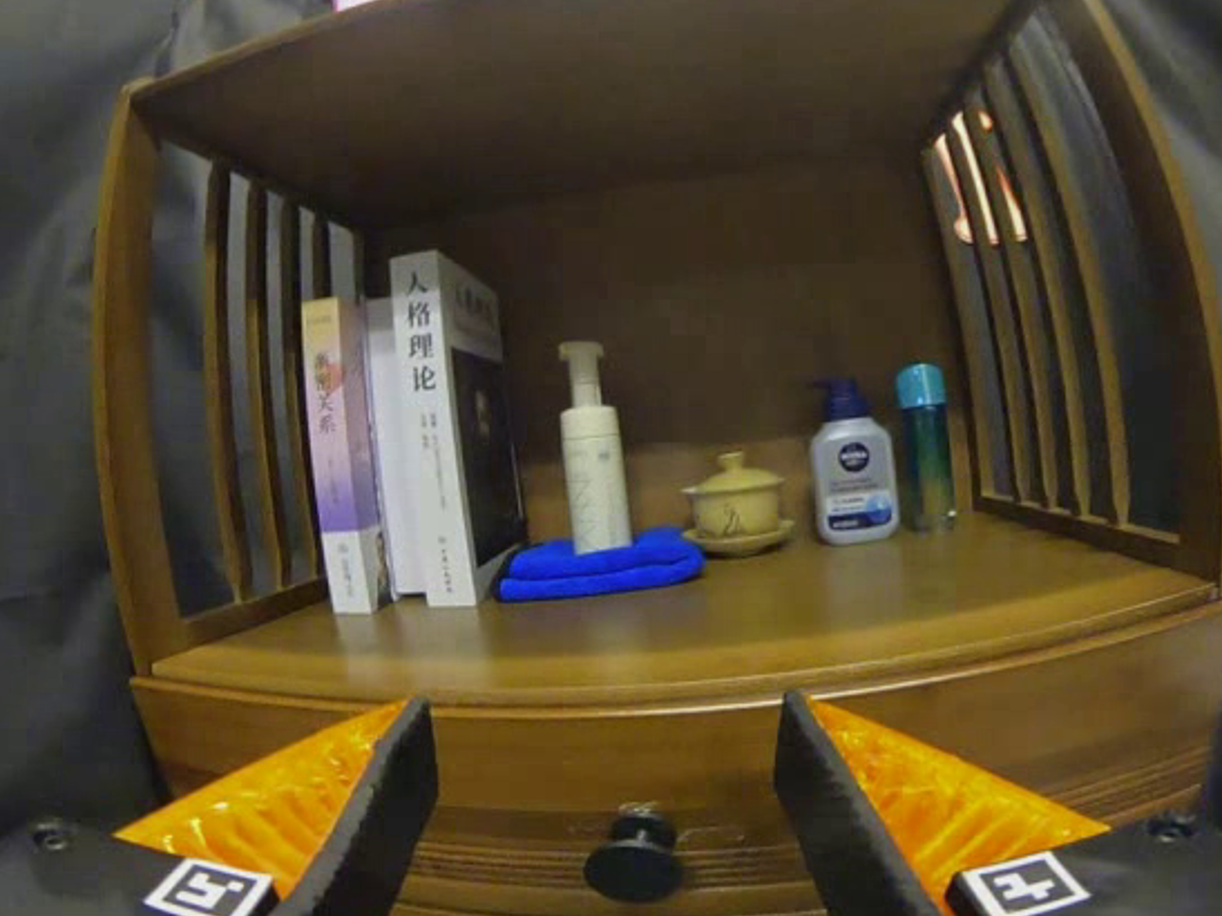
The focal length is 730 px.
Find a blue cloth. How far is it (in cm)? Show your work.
Pixel: (543, 575)
Edges: (501, 576), (701, 553)
Apparent span = √((701 - 501)² + (576 - 553)²) = 201 px
Actual span ≈ 13.3 cm
Depth = focal length · actual span / apparent span = 730 · 13.3 / 201 = 48.3 cm
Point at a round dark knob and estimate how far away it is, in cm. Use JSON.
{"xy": [633, 872], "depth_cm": 22.5}
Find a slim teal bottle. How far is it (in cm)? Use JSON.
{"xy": [921, 385], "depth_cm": 51.9}
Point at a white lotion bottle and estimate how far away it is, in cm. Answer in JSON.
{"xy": [593, 470], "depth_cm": 53.8}
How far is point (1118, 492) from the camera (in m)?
0.342
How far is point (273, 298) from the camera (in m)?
0.513
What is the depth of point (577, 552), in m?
0.481
